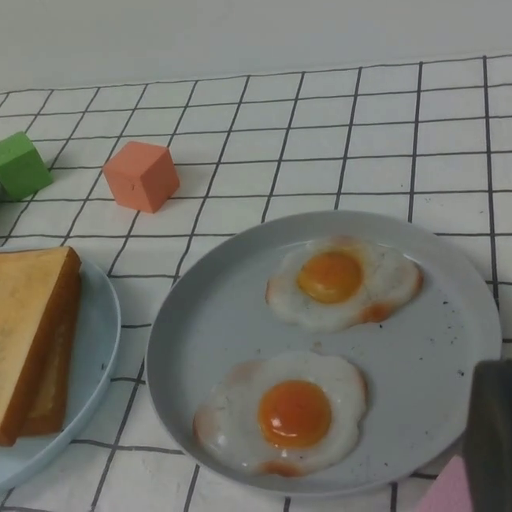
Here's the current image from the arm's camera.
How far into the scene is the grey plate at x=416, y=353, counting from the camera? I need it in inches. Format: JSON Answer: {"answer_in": 14.7}
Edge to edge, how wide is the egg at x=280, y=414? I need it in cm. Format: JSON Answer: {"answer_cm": 8.5}
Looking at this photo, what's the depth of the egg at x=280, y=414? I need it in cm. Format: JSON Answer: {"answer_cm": 35.4}
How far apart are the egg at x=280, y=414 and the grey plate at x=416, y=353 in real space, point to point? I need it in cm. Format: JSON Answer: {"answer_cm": 7.9}
